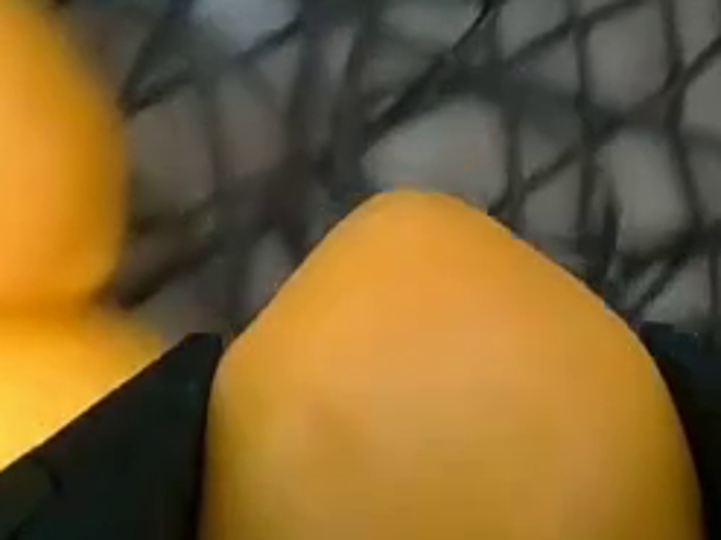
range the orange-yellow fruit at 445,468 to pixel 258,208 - 13.3 cm
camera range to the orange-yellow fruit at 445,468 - 8.2 cm
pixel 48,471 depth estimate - 7.2 cm
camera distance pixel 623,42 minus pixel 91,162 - 4.4 cm
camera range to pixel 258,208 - 20.8 cm
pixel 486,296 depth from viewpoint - 8.9 cm
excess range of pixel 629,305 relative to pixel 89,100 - 6.0 cm
